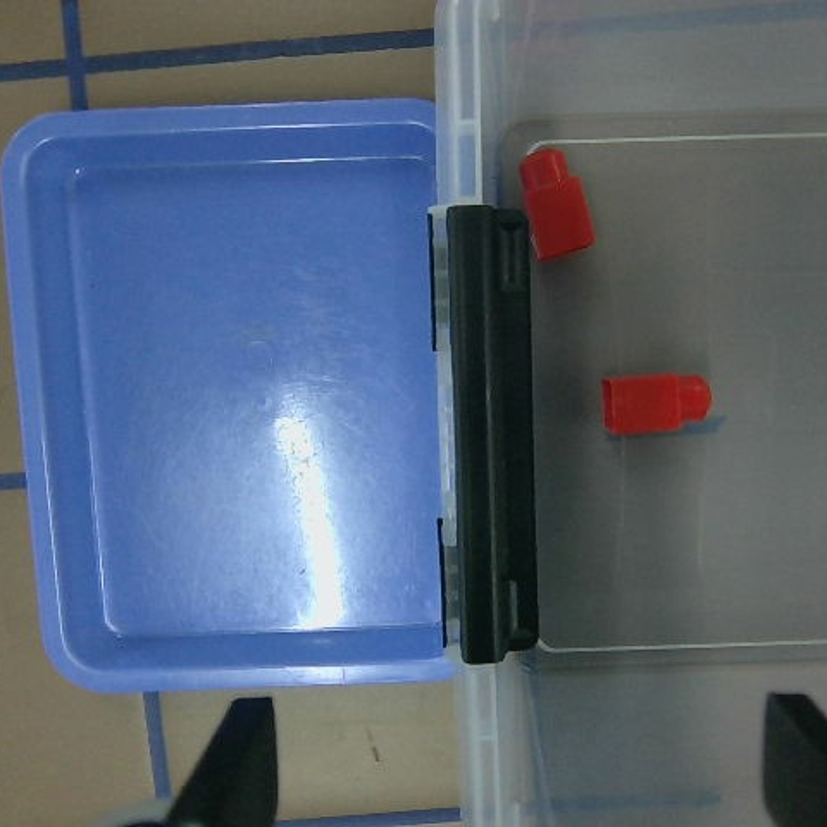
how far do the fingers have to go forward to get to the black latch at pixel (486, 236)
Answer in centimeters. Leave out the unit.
15.4
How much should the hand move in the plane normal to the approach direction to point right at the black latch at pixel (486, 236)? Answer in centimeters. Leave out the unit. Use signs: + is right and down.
[-0.3, -11.0]
